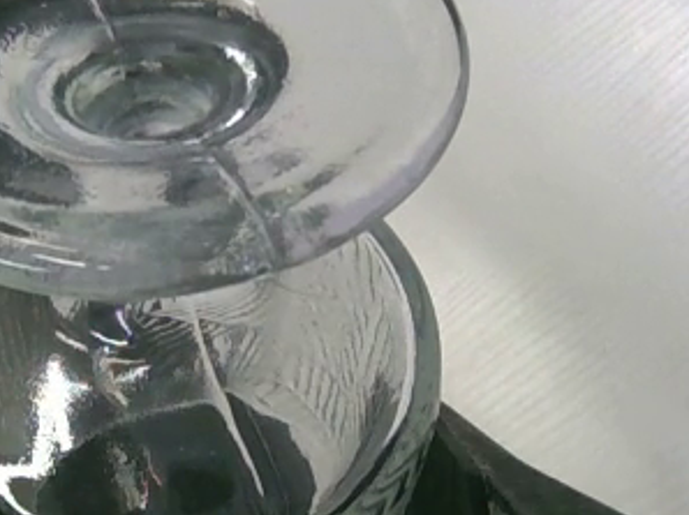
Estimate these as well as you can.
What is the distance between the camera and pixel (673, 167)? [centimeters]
31.5 centimeters
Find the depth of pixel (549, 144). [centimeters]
33.9 centimeters
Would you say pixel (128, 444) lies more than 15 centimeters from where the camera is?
no
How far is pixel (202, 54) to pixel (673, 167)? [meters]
0.261 meters
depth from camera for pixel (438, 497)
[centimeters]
11.6 centimeters
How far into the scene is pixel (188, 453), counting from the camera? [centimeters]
9.4 centimeters
